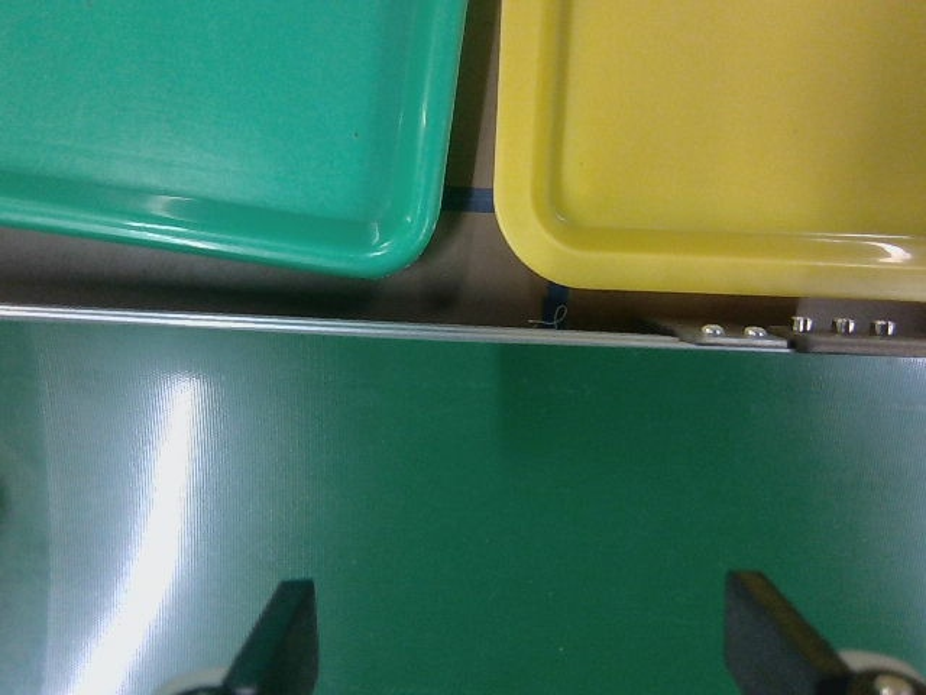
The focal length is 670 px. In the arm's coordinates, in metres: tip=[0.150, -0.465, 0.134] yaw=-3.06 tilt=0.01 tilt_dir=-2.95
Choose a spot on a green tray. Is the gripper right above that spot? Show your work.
Green tray: pixel (236, 129)
Going straight down, the gripper lands at: (499, 494)
Offset right in the picture ~ -0.101 m
Offset up in the picture ~ 0.136 m
Picture right, in the arm's axes = (cos(yaw), sin(yaw)) = (cos(-3.06), sin(-3.06)) = (-0.997, -0.082)
Picture up, in the arm's axes = (-sin(yaw), cos(yaw)) = (0.082, -0.997)
Move = offset right * picture right + offset up * picture up = -0.101 * (-0.997, -0.082) + 0.136 * (0.082, -0.997) = (0.112, -0.127) m
New position = tip + move = (0.150, -0.465) + (0.112, -0.127) = (0.262, -0.592) m
Distance to move = sqrt(0.112**2 + (-0.127)**2) = 0.169 m
Lined up (within 0.02 m)? 0.169 >= 0.02, so no
